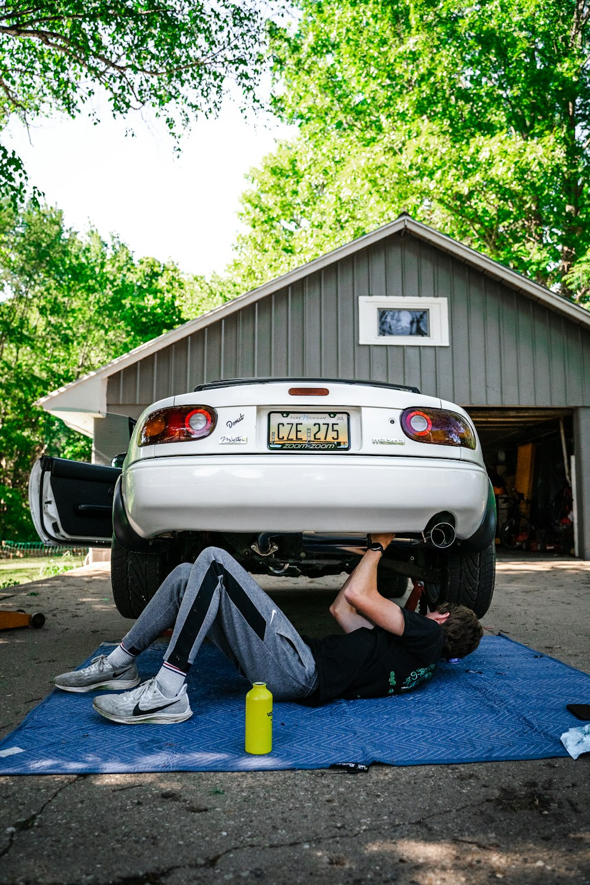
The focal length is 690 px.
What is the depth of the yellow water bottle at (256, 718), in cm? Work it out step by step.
Endpoints: (259, 682), (258, 754)
Real size ~ 26.5 cm
Apparent size = sqrt((259 - 258)**2 + (754 - 682)**2) = 72 px
Distance from the camera = focal length * real size / apparent size = 690 * 26.5 / 72 = 254.0 cm
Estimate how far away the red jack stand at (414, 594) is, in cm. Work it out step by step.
Endpoints: (419, 582), (409, 610)
Real size ~ 20.6 cm
Apparent size = sqrt((419 - 409)**2 + (610 - 582)**2) = 30 px
Distance from the camera = focal length * real size / apparent size = 690 * 20.6 / 30 = 473.8 cm
